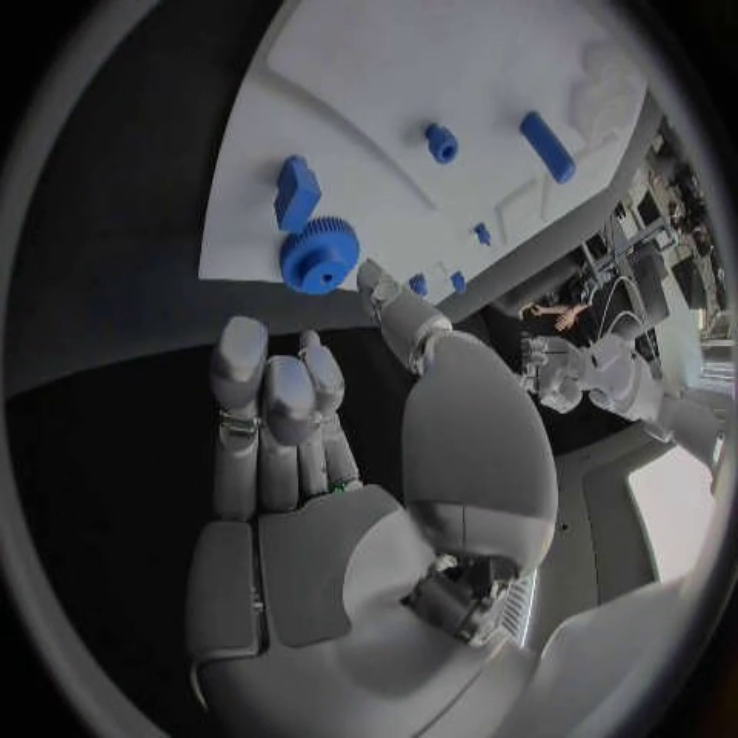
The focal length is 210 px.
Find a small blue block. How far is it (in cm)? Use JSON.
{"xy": [297, 189], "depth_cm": 7.1}
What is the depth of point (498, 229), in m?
0.21
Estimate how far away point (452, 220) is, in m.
0.17
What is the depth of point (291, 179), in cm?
7.4
